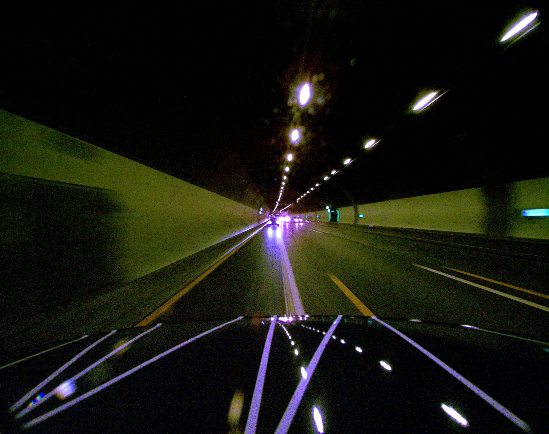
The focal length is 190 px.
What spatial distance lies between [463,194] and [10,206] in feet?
65.1

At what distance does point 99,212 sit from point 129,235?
1.00 metres

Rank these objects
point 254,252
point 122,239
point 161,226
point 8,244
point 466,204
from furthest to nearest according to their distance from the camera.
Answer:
point 466,204, point 254,252, point 161,226, point 122,239, point 8,244

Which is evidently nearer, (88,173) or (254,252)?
(88,173)

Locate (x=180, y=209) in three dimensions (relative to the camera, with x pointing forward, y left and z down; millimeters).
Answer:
(7566, 3731, -359)

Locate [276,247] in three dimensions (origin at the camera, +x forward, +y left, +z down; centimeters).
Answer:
(1000, -5, 147)

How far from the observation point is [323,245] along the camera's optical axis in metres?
9.98

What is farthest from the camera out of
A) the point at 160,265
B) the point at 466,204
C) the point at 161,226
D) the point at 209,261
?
the point at 466,204

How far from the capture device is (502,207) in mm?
11147

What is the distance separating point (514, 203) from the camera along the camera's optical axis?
1056cm

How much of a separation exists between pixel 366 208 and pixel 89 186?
2941 centimetres

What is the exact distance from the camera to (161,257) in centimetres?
599

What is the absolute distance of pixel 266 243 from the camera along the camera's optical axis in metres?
12.3

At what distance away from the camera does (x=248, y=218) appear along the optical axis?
2580 centimetres

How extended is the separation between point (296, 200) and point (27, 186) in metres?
69.7

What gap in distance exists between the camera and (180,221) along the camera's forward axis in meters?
7.62

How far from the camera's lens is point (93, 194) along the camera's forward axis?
3988 millimetres

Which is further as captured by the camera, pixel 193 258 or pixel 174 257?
pixel 193 258

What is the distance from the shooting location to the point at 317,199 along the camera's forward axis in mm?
50695

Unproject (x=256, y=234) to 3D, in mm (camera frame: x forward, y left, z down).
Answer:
(19007, 1921, 1522)

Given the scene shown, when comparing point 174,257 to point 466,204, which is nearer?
point 174,257

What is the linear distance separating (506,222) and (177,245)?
676 inches

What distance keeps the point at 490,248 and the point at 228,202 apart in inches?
546
